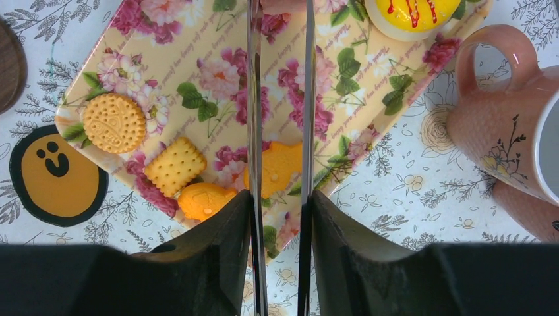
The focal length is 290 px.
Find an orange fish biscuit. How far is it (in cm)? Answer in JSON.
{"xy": [282, 157], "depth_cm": 22.5}
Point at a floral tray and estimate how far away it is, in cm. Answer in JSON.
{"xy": [171, 44], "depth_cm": 22.0}
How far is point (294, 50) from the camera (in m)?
0.222
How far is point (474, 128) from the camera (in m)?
0.191
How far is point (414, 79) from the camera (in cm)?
22.5
